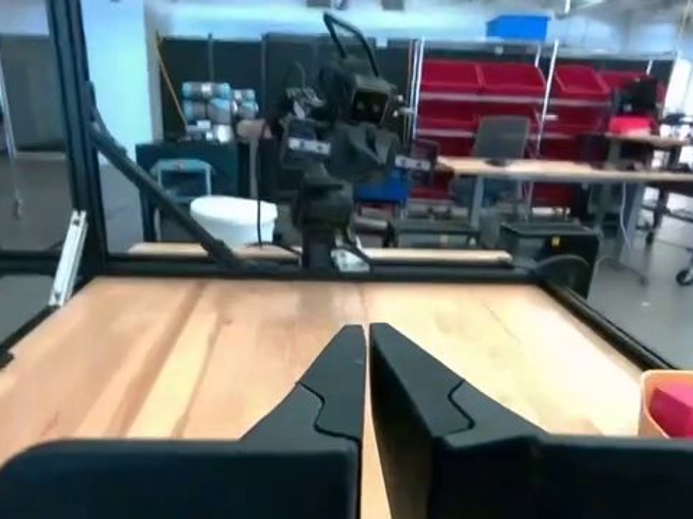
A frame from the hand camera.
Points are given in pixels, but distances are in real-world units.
(1) Give me the direct distance from pixel x=402, y=251 to pixel x=149, y=121. No need to be exact. Don't use digits.
Solution: Three hundred seventy-nine centimetres.
(2) What's the camera depth reading for pixel x=575, y=74? No need to be exact. Don't use digits.
Solution: Three hundred ninety-five centimetres.
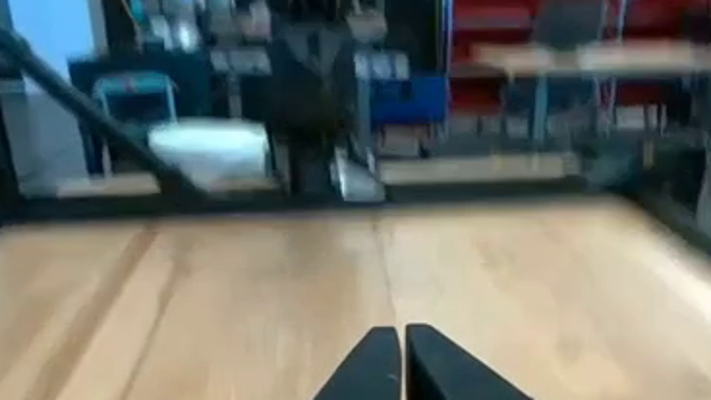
(3) Give me the direct distance from pixel x=607, y=58 to pixel x=385, y=337. No need to be exact. Don't use digits.
Solution: Three hundred sixty-seven centimetres.
(4) What's the camera depth reading for pixel x=555, y=263? No need to be exact. Don't use digits.
Solution: Fifty-nine centimetres.
